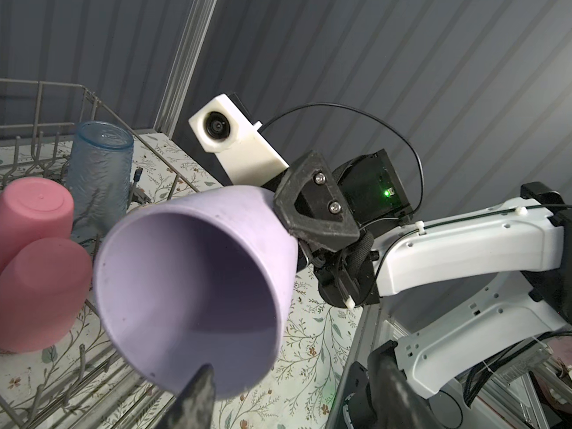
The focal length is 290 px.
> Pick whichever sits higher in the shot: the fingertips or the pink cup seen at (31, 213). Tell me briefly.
In the shot, the pink cup seen at (31, 213) appears higher than the fingertips.
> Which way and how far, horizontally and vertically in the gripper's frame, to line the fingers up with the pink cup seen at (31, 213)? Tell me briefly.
It's 27 centimeters to the left and 5 centimeters down.
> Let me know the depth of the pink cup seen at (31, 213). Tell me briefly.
The pink cup seen at (31, 213) sits about 30 centimeters away.
